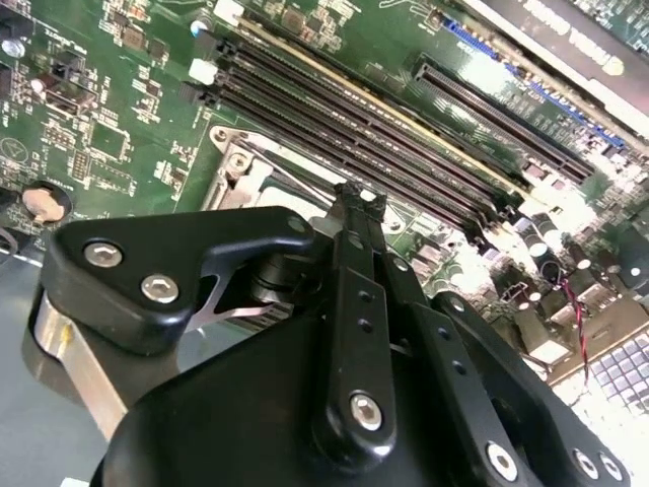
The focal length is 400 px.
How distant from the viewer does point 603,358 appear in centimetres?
19.6

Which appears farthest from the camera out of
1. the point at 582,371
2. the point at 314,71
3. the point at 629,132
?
the point at 582,371

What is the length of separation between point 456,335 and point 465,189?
111mm

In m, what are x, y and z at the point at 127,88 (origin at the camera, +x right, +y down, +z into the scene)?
(-0.083, -0.065, 0.170)

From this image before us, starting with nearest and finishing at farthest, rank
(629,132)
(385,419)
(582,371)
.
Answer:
(385,419) → (629,132) → (582,371)

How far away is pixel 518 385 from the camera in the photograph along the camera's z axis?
9.3 centimetres

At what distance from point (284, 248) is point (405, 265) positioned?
0.040 metres

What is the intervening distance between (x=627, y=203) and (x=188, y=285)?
0.205 m

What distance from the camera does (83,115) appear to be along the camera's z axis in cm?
17.8

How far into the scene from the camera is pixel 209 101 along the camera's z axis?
0.157 metres

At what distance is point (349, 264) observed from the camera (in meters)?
0.105

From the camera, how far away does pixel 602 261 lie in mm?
201

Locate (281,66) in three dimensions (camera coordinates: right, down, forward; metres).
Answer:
(-0.016, -0.068, 0.156)

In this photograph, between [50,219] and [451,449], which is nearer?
[451,449]

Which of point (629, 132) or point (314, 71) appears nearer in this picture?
point (629, 132)

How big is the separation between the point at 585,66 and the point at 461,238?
122mm

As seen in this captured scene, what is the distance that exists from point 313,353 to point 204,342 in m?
0.180

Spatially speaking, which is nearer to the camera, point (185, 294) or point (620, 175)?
point (185, 294)

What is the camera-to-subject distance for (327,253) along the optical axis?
11.7 centimetres

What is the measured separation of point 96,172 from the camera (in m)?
0.195

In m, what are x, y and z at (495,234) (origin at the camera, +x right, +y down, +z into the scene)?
(0.079, -0.003, 0.184)

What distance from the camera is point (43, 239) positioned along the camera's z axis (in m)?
0.223

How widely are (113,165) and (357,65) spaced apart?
0.124 metres
